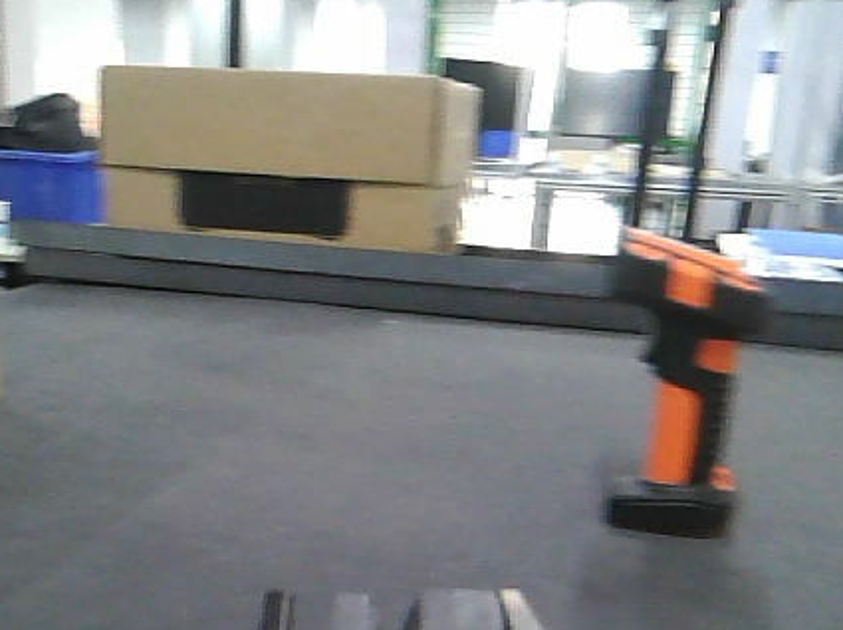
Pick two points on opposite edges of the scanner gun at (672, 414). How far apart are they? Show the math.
True span: about 17.7 cm
Endpoints: (655, 534), (696, 246)
Span in the image = sqrt((696 - 655)^2 + (534 - 246)^2) = 291 px
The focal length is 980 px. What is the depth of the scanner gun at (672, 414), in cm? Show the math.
Depth = focal length * true span / span in the image = 980 * 17.7 / 291 = 59.6 cm
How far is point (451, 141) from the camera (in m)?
1.271
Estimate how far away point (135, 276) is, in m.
1.307
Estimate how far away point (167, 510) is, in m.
0.617
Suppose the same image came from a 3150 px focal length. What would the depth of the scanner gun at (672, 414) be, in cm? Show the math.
Depth = focal length * true span / span in the image = 3150 * 17.7 / 291 = 191.6 cm
